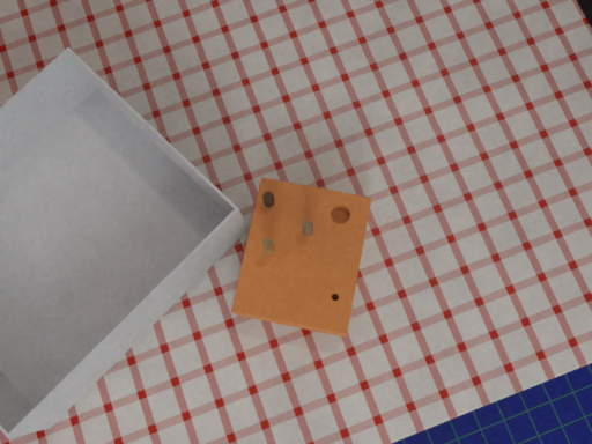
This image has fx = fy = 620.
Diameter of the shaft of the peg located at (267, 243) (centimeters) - 0.9 cm
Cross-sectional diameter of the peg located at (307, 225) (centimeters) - 0.9 cm
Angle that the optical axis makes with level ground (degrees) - 77°
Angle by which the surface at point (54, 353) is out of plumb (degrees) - 90°
